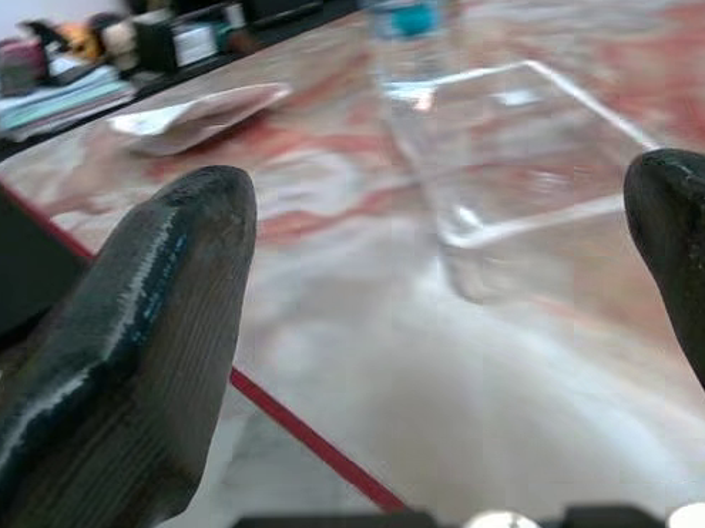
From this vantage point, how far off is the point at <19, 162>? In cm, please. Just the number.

48.3

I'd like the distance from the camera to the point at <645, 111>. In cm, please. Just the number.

29.7

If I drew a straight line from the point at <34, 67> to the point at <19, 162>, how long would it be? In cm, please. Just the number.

71.8

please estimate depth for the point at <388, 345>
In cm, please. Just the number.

20.3

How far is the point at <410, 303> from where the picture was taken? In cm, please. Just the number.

21.7

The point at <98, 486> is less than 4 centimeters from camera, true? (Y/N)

N.

